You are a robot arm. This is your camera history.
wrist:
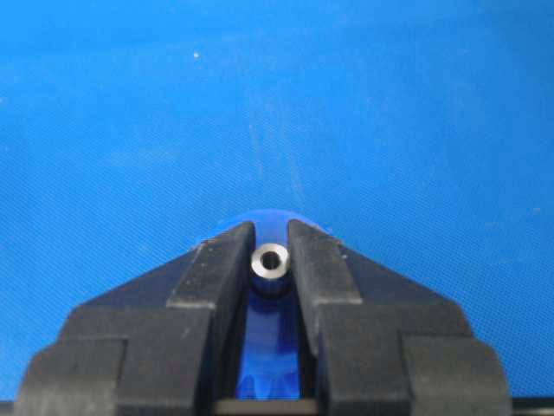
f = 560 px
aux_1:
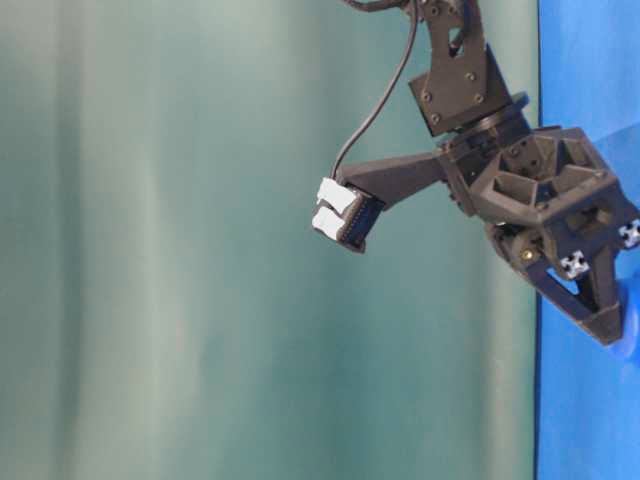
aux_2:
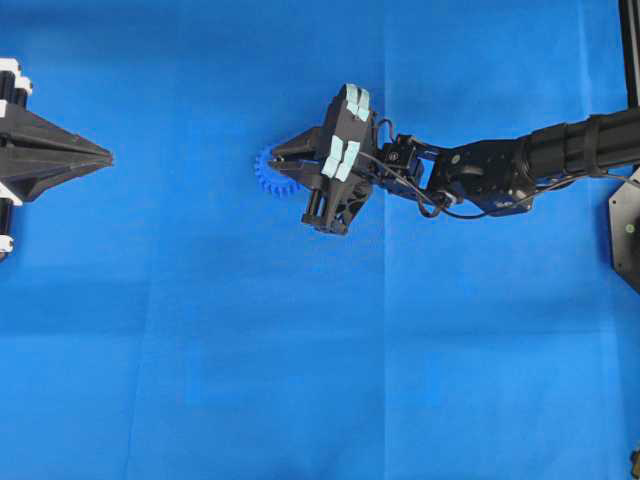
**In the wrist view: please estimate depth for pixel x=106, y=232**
From the lens, pixel x=106, y=232 is about 21.7 cm away.

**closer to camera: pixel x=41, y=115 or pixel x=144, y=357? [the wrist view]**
Of pixel x=41, y=115 and pixel x=144, y=357, the shallower in depth is pixel x=144, y=357.

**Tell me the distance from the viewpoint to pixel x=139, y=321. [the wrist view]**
The distance from the camera to pixel x=139, y=321 is 9.2 cm.

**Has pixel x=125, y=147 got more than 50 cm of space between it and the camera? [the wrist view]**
No

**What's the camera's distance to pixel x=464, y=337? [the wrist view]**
The scene depth at pixel x=464, y=337 is 8.2 cm.

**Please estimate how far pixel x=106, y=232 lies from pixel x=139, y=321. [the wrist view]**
The distance from pixel x=106, y=232 to pixel x=139, y=321 is 13.3 cm.

